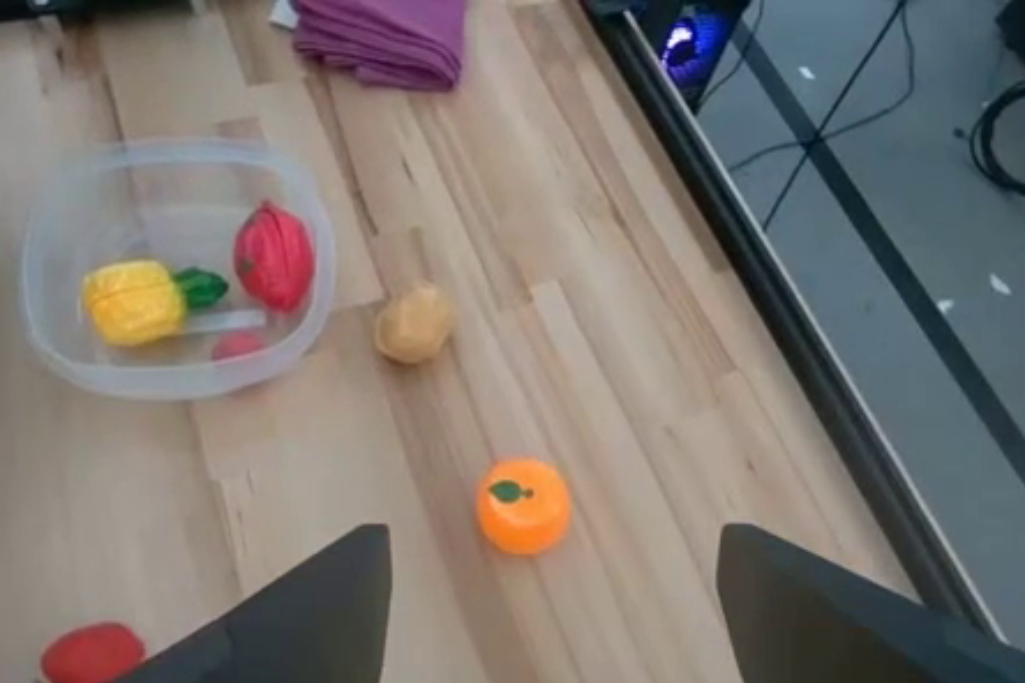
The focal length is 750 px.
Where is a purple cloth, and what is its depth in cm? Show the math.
Location: (386, 38)
Opposite edges: (296, 44), (462, 44)
Span in pixels = 462 − 296 = 166 px
Real span ≈ 12.6 cm
Depth = focal length × real span / span in pixels = 750 × 12.6 / 166 = 56.9 cm
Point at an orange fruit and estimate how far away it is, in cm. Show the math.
Location: (525, 506)
Opposite edges: (522, 460), (522, 554)
Span in pixels = 554 − 460 = 94 px
Real span ≈ 5.3 cm
Depth = focal length × real span / span in pixels = 750 × 5.3 / 94 = 42.3 cm
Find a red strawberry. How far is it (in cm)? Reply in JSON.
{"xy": [93, 654], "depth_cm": 36.6}
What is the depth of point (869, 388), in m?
1.551
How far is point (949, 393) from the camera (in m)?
1.575
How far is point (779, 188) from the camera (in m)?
1.738
